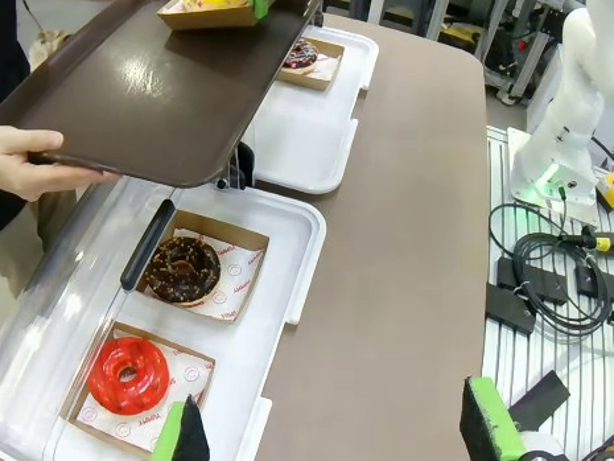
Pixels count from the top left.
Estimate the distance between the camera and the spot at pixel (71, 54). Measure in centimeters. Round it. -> 53 cm
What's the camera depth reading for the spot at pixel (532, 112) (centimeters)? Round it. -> 239 cm
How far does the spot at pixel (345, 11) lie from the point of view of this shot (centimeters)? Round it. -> 262 cm
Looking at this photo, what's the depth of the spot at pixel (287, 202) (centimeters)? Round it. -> 66 cm
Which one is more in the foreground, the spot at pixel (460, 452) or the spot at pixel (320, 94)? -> the spot at pixel (460, 452)
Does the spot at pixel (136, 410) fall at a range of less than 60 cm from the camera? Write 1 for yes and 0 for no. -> 1
